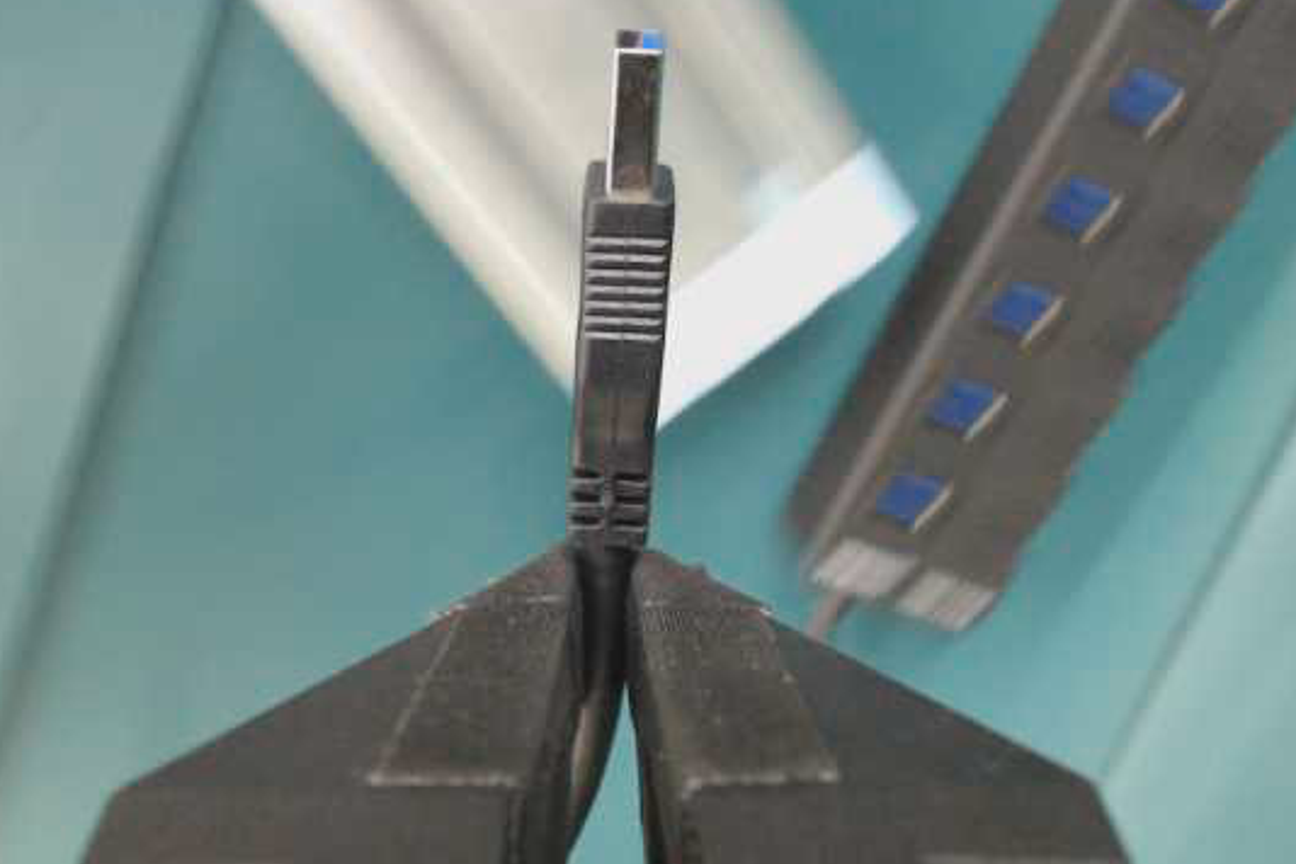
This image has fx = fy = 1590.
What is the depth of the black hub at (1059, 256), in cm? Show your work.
Physical size: about 4.6 cm
Opposite edges: (955, 192), (1167, 323)
Apparent size = sqrt((1167 - 955)^2 + (323 - 192)^2) = 249 px
Distance = focal length * physical size / apparent size = 1590 * 4.6 / 249 = 29.4 cm
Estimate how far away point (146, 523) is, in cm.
30.1
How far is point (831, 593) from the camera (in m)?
0.328
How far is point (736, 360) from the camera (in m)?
0.286
